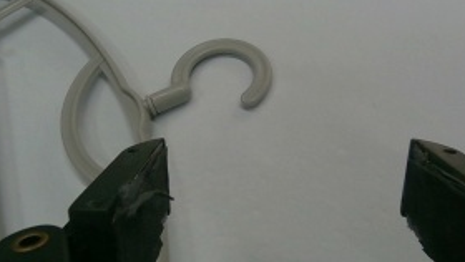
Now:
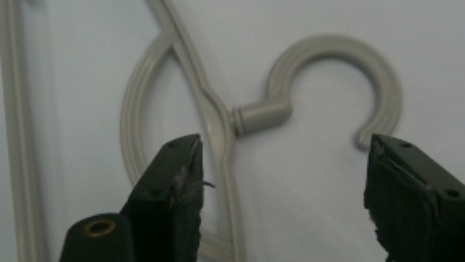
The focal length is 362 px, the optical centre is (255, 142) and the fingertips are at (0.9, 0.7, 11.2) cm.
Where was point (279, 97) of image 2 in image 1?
[181, 82]
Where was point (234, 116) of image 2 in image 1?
[147, 101]
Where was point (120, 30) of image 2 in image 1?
[60, 66]
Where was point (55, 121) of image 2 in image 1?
[10, 138]
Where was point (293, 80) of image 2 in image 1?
[191, 72]
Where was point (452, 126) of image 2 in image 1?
[312, 85]
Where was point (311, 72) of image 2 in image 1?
[205, 66]
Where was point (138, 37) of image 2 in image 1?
[74, 68]
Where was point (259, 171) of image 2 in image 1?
[173, 142]
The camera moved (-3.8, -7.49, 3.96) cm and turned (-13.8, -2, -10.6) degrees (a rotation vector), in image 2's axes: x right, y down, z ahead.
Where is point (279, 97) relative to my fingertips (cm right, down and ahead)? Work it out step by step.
Match in image 1: (181, 82)
Lens distortion: small
Corrected for the turn = (181, 82) rotated by (13.8, 2, 10.6) degrees = (210, -25)
Disparity in y = -25 − 97 = -122 px
Pixels from centre = -25 − 142 = -167 px
Depth = (focal length × move down − pixels from centre × move ahead) ÷ disparity = (362 × (-7.49) − (-167) × 3.96) ÷ (-122) = (-2711.38 − (-661.32)) ÷ (-122) = -2050.06 ÷ (-122) = 16.8 cm
Right of the camera = (x − centre x) × depth ÷ focal length = (279 − 255) × 16.8 ÷ 362 = 1.1 cm
Down from the camera = (y − centre y) × depth ÷ focal length = (97 − 142) × 16.8 ÷ 362 = -2.1 cm
Offset = (right, down, depth) − fingertips = (1.1, -2.1, 16.8) − (0.9, 0.7, 11.2) = (0.2, -2.8, 5.6) cm
Between the fingers? no
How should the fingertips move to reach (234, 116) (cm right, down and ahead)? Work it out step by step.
Match in image 1: (147, 101)
Lens distortion: small
Corrected for the turn = (147, 101) rotated by (13.8, 2, 10.6) degrees = (172, -10)
Disparity in y = -10 − 116 = -126 px
Pixels from centre = -10 − 142 = -152 px
Depth = (focal length × move down − pixels from centre × move ahead) ÷ disparity = (362 × (-7.49) − (-152) × 3.96) ÷ (-126) = (-2711.38 − (-601.92)) ÷ (-126) = -2109.46 ÷ (-126) = 16.7 cm
Right of the camera = (x − centre x) × depth ÷ focal length = (234 − 255) × 16.7 ÷ 362 = -1.0 cm
Down from the camera = (y − centre y) × depth ÷ focal length = (116 − 142) × 16.7 ÷ 362 = -1.2 cm
Offset = (right, down, depth) − fingertips = (-1.0, -1.2, 16.7) − (0.9, 0.7, 11.2) = (-1.9, -1.9, 5.5) cm
Between the fingers? no
